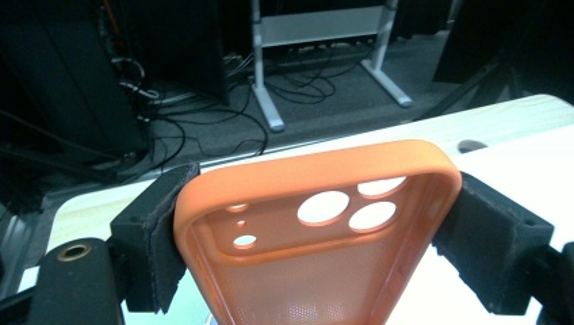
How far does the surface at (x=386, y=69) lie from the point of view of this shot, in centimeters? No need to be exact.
188 centimeters.
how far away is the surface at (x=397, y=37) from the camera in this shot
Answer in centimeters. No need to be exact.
214 centimeters.
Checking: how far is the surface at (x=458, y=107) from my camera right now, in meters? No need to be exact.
1.57 meters.
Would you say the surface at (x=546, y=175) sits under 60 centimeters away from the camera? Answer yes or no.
Yes.
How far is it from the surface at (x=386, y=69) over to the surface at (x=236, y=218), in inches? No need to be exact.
79 inches.
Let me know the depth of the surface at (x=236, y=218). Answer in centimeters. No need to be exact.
7 centimeters.
